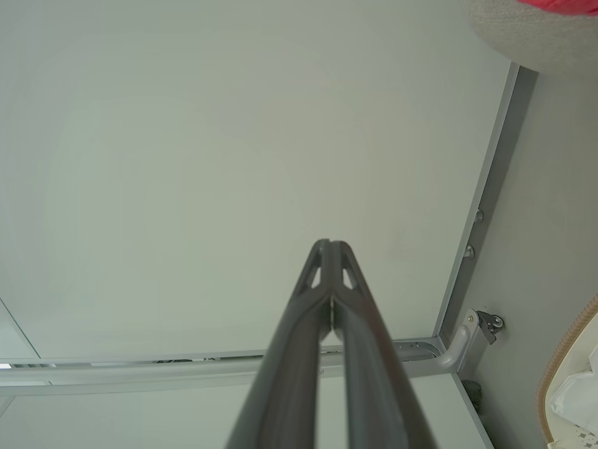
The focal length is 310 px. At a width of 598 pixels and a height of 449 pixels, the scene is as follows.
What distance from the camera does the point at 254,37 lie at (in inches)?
20.64

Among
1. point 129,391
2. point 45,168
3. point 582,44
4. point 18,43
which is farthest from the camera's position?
point 129,391

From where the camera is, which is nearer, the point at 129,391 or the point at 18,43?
the point at 18,43

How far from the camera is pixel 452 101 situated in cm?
57.2

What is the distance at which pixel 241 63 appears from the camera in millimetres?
544

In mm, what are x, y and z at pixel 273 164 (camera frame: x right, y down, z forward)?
(-52, -122, 634)

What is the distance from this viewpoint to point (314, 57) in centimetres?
53.9

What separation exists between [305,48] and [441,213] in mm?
458

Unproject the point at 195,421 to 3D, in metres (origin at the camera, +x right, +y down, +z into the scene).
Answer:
(-0.239, 0.458, 0.718)

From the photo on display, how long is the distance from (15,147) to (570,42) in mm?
829

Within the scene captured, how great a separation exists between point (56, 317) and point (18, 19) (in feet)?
2.198

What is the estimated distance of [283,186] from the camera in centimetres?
65.7

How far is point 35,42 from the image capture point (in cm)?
51.7

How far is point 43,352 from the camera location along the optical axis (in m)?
0.874

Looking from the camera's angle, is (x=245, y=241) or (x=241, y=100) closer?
(x=241, y=100)

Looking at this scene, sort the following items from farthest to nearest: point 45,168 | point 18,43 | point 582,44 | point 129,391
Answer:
point 129,391 → point 45,168 → point 18,43 → point 582,44

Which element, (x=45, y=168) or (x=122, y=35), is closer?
(x=122, y=35)

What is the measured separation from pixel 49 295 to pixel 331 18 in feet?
2.907

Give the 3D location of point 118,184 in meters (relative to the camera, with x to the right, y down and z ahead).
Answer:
(-0.366, -0.080, 0.642)

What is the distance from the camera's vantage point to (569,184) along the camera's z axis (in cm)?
50.1

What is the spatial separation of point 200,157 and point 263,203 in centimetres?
15.8

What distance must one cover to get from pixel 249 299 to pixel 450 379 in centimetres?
56.2

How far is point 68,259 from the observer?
0.724 meters
